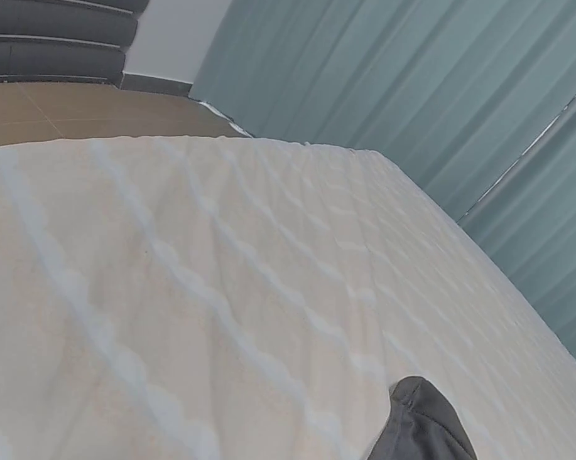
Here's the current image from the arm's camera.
**Question:** Find the distance between the spot at pixel (537, 395) and the camera. Use millimetres. A rough figure will do. Say it as you would aloud.
**Answer:** Four hundred thirty millimetres.

**Question:** Need depth of the spot at pixel (424, 196) from the camera. Use millimetres. A rough figure will do. Say it as you would aloud.
**Answer:** One thousand ninety-one millimetres.

**Question:** Distance of the spot at pixel (537, 395) relative to the spot at pixel (194, 95)? Use millimetres. A rough figure will do. Say it as you would aloud.
**Answer:** Two thousand two hundred fifty-eight millimetres.

**Question:** The spot at pixel (356, 101) is how far from the camera? Use millimetres. A rough figure will do. Say it as you would aloud.
**Answer:** One thousand five hundred fifty-seven millimetres.

